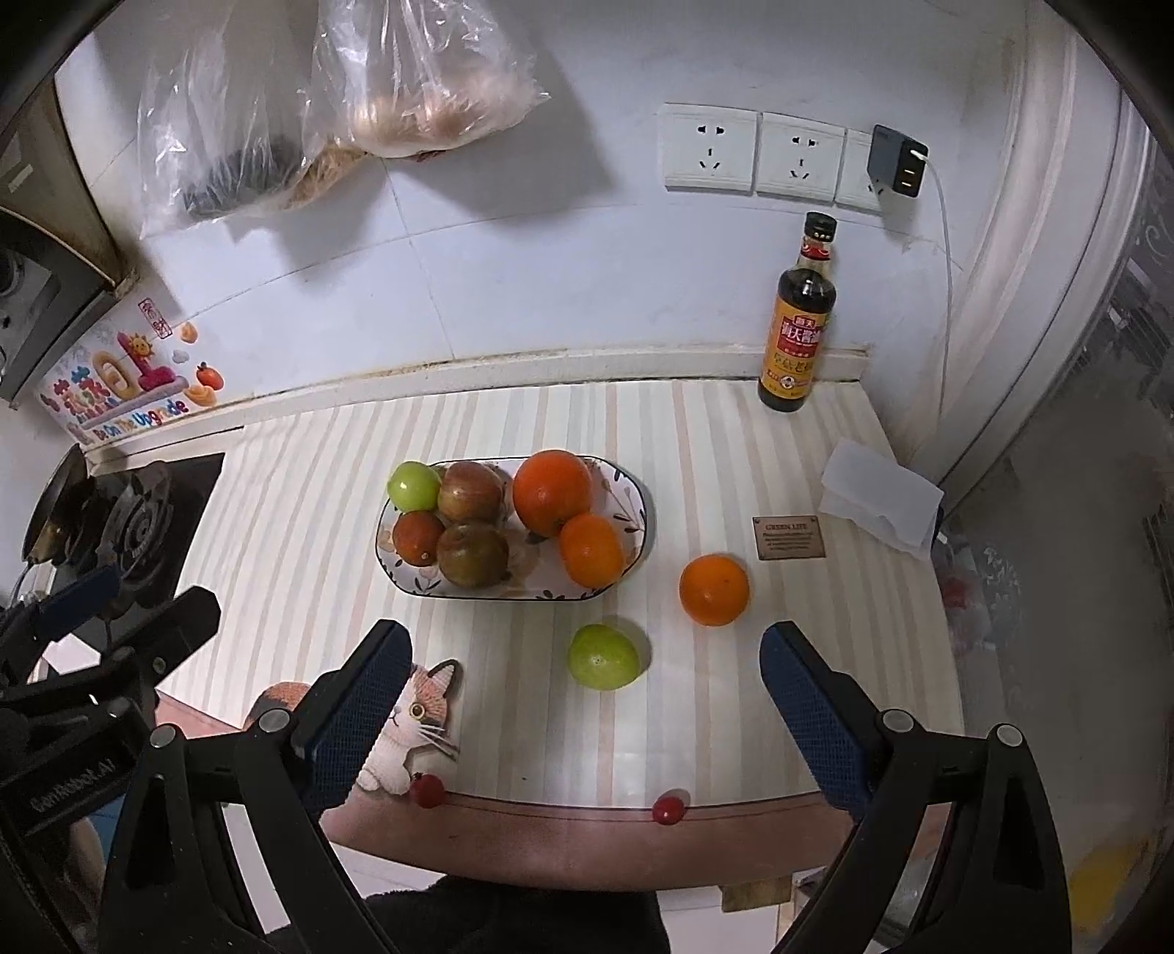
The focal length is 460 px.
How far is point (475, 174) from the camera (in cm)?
33.7
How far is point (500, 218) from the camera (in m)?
0.383
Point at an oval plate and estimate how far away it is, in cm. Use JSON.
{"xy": [637, 529], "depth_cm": 41.8}
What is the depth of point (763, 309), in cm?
46.7
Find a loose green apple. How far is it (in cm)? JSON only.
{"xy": [604, 656], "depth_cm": 33.5}
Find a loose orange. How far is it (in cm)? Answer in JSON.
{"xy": [714, 590], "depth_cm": 35.7}
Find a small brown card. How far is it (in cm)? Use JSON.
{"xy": [787, 539], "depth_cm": 42.2}
